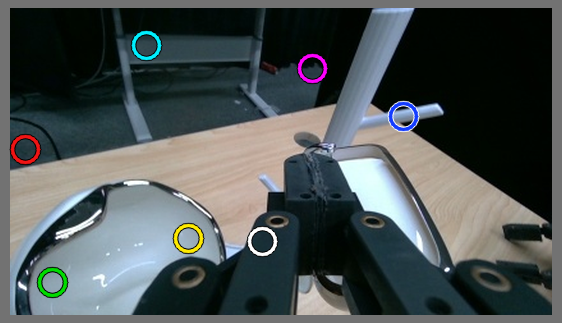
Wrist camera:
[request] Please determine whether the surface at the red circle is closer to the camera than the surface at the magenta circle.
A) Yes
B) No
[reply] A
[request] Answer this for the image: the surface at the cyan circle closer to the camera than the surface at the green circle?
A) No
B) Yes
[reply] A
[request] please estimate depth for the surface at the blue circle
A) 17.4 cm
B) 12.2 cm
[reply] A
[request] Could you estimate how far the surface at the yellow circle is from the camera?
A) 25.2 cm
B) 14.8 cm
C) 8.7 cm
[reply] A
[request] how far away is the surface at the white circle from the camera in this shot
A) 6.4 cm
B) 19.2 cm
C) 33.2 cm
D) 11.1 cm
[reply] A
